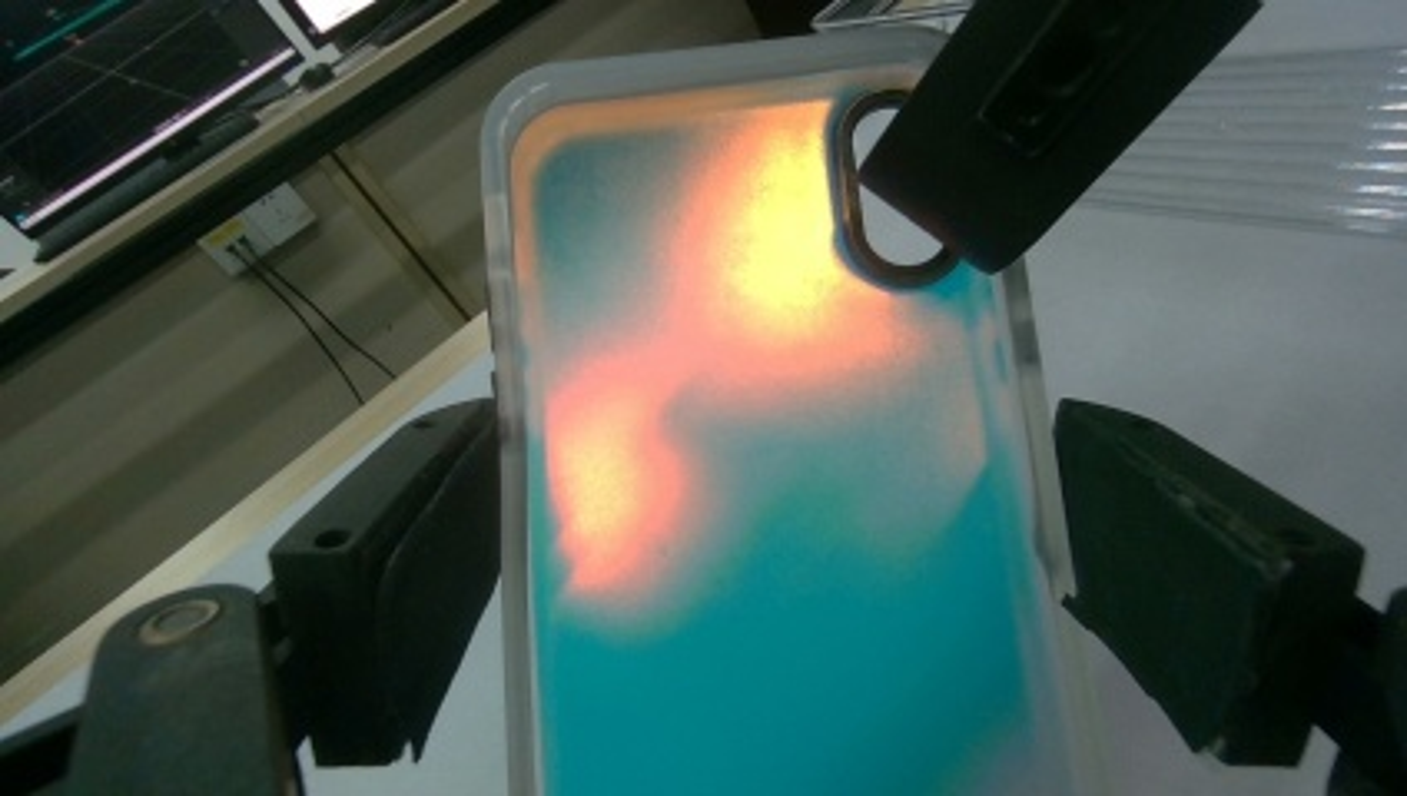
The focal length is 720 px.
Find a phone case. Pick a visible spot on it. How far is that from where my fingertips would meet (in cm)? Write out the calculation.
Where the fingertips would meet: at (765, 446), depth ≈ 11.4 cm
Phone case: at (774, 595), depth ≈ 8.3 cm
Ahead = object depth - fingertip depth = 8.3 - 11.4 = -3.1 cm
Right of the fingertips ≈ -0.1 cm
Down from the fingertips ≈ 1.5 cm
Total distance = sqrt(ahead^2 + right^2 + down^2) = sqrt((-3.1)^2 + (-0.1)^2 + 1.5^2) = 3.4 cm
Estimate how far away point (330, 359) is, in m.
1.337
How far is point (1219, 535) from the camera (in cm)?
6.5
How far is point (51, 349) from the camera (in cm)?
110.6
